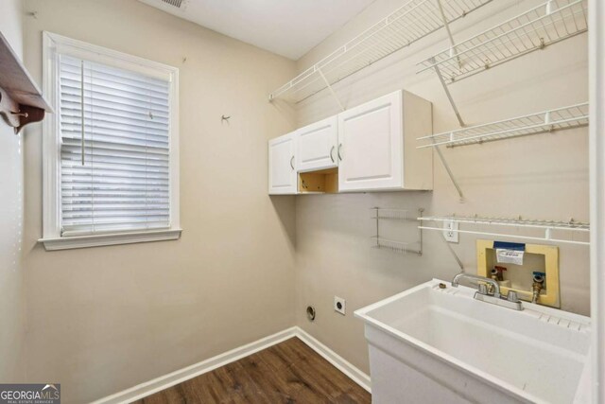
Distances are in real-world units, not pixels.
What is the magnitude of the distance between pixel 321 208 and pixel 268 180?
0.58 m

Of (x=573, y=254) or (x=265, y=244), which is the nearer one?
(x=573, y=254)

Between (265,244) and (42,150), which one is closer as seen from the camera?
(42,150)

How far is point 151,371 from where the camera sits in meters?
1.93

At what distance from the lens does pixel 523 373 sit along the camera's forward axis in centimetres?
109

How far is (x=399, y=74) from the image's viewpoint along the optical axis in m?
1.74

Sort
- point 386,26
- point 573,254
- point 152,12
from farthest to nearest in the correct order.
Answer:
point 152,12 → point 386,26 → point 573,254

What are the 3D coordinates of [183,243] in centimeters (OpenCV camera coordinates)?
(-93, 33, 206)

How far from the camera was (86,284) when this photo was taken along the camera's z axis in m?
1.70

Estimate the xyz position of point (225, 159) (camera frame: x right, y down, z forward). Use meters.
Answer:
(-0.67, -0.37, 2.27)

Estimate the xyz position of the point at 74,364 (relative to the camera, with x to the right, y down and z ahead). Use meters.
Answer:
(-1.45, 1.03, 1.66)

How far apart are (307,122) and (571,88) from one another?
186 centimetres

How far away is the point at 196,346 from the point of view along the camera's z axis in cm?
212

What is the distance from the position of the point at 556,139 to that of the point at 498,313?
31.8 inches

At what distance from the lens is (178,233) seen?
6.63 ft

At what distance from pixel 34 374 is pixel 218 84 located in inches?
90.8

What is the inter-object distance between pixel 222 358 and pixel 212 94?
2236 millimetres

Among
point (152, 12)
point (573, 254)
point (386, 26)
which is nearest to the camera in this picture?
point (573, 254)

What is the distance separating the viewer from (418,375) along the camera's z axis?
97 centimetres

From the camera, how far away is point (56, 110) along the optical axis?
1595mm

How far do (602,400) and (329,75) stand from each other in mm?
2378

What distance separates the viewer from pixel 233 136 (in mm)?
2312
